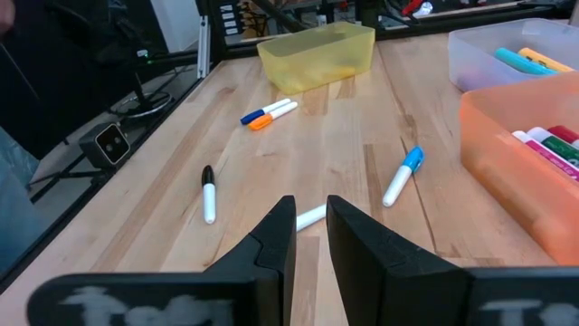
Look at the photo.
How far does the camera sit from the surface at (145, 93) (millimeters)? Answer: ~2940 millimeters.
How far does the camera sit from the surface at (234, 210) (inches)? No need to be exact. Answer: ~11 inches.
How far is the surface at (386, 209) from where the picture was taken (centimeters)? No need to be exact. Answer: ~26 centimeters.
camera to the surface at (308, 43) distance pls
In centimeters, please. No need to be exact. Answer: ~57 centimeters.
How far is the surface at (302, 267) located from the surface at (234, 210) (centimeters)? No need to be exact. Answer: ~10 centimeters.
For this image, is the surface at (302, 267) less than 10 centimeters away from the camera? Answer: No.
